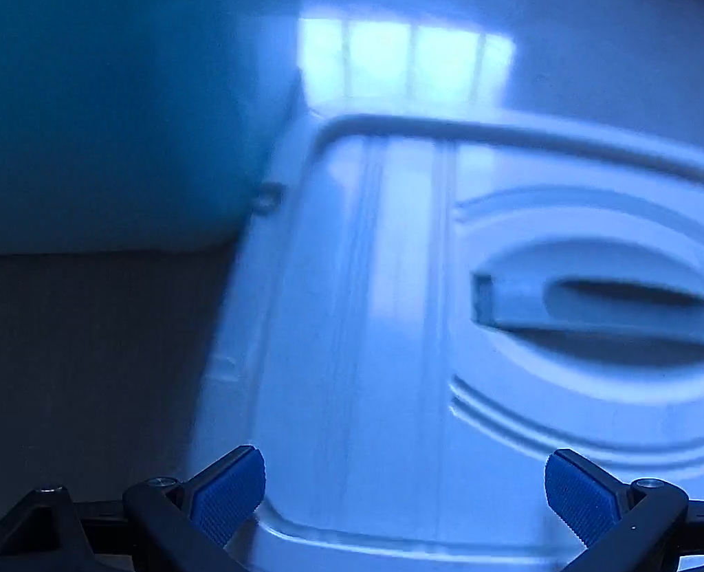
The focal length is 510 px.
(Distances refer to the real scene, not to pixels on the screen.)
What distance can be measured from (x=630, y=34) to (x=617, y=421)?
33.0cm

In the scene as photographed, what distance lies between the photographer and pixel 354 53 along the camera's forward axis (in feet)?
0.973

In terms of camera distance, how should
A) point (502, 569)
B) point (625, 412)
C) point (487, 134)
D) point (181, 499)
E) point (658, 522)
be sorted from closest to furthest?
1. point (658, 522)
2. point (181, 499)
3. point (502, 569)
4. point (625, 412)
5. point (487, 134)

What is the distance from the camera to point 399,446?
6.29 inches

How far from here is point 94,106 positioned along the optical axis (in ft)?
0.451

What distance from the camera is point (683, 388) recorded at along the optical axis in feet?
0.532

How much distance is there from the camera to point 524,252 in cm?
19.8

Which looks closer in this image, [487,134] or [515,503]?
[515,503]

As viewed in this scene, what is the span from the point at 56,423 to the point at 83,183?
91 mm

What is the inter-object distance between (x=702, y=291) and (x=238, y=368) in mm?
197

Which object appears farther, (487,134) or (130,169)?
(487,134)

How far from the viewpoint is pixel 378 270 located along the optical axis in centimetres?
19.8

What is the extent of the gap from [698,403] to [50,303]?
0.276 metres

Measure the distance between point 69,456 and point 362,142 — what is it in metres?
0.188

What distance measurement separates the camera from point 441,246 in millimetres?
203

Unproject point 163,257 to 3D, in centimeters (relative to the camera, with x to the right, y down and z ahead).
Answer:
(-8.3, -1.3, 21.1)

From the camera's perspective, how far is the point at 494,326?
18.1 cm

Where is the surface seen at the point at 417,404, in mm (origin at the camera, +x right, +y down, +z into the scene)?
(22, 40, 168)

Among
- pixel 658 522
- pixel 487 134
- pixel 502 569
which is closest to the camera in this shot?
pixel 658 522

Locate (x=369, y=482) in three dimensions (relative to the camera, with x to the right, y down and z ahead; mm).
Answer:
(5, 63, 154)

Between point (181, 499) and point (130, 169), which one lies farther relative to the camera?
point (130, 169)

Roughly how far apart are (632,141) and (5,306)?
32.3 centimetres

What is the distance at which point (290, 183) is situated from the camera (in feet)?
0.724
